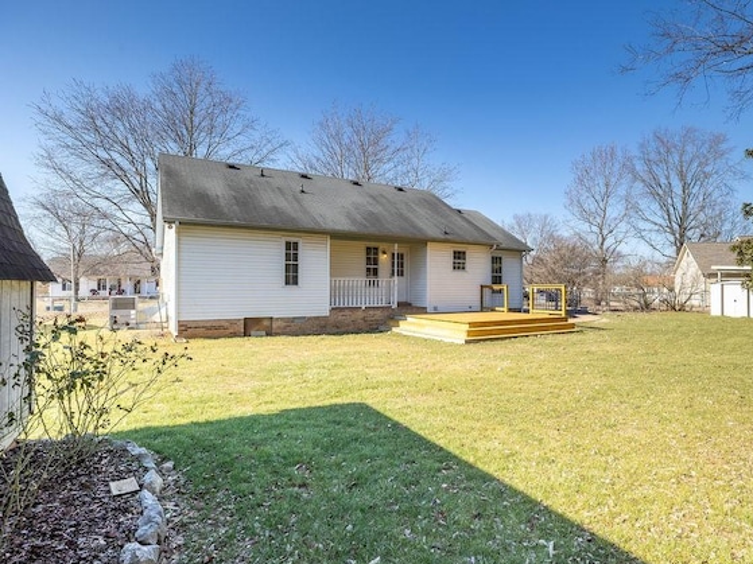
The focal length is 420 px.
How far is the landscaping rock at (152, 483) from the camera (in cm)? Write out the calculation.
Endpoints: (155, 469), (145, 490)
Actual size: about 16.7 cm
Apparent size = sqrt((155 - 145)^2 + (490 - 469)^2) = 23 px
Depth = focal length * actual size / apparent size = 420 * 16.7 / 23 = 305.0 cm
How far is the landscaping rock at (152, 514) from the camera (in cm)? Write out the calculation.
Endpoints: (150, 491), (144, 544)
Actual size: about 32.6 cm
Apparent size = sqrt((150 - 144)^2 + (544 - 491)^2) = 53 px
Depth = focal length * actual size / apparent size = 420 * 32.6 / 53 = 258.3 cm
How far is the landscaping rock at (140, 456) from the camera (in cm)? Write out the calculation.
Endpoints: (127, 441), (155, 468)
Actual size: about 33.4 cm
Apparent size = sqrt((155 - 127)^2 + (468 - 441)^2) = 39 px
Depth = focal length * actual size / apparent size = 420 * 33.4 / 39 = 359.7 cm
